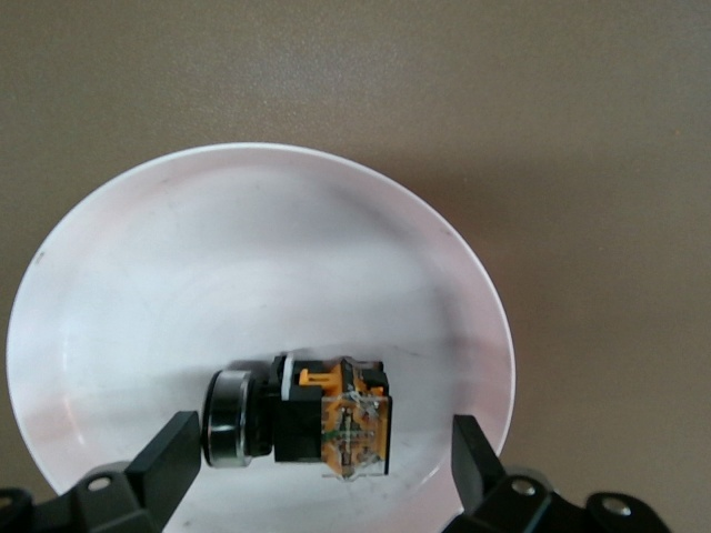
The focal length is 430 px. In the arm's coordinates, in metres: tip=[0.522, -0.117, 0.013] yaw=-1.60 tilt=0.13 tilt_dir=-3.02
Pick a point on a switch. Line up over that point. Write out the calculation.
Switch: pixel (298, 418)
Where the gripper would land: (329, 424)
Error right in the image ≈ -0.010 m
Error up in the image ≈ 0.012 m
Image right, in the arm's axes = (cos(yaw), sin(yaw)) = (cos(-1.60), sin(-1.60)) = (-0.029, -1.000)
Image up, in the arm's axes = (-sin(yaw), cos(yaw)) = (1.000, -0.029)
Move = error right × image right + error up × image up = -0.010 × (-0.029, -1.000) + 0.012 × (1.000, -0.029) = (0.012, 0.010) m
New position = tip + move = (0.522, -0.117) + (0.012, 0.010) = (0.534, -0.107) m
Distance to move = √(0.012² + 0.010²) = 0.016 m
Lined up before moving (within 0.02 m)? 0.016 < 0.02, so yes
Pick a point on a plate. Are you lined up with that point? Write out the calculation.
Plate: pixel (222, 254)
Where the gripper would land: (329, 424)
Error right in the image ≈ -0.039 m
Error up in the image ≈ 0.064 m
Image right, in the arm's axes = (cos(yaw), sin(yaw)) = (cos(-1.60), sin(-1.60)) = (-0.029, -1.000)
Image up, in the arm's axes = (-sin(yaw), cos(yaw)) = (1.000, -0.029)
Move = error right × image right + error up × image up = -0.039 × (-0.029, -1.000) + 0.064 × (1.000, -0.029) = (0.065, 0.037) m
New position = tip + move = (0.522, -0.117) + (0.065, 0.037) = (0.587, -0.080) m
Distance to move = √(0.065² + 0.037²) = 0.075 m
Lined up (within 0.02 m)? 0.075 ≥ 0.02, so no
